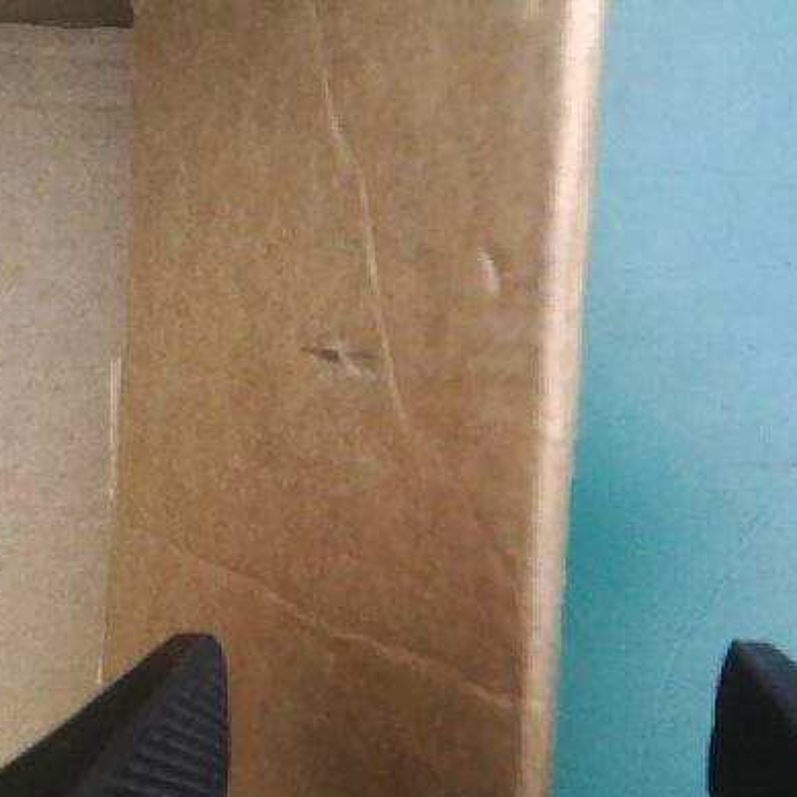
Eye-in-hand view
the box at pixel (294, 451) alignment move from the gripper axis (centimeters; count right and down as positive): -2.3, -2.6
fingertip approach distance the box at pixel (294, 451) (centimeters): 1.9
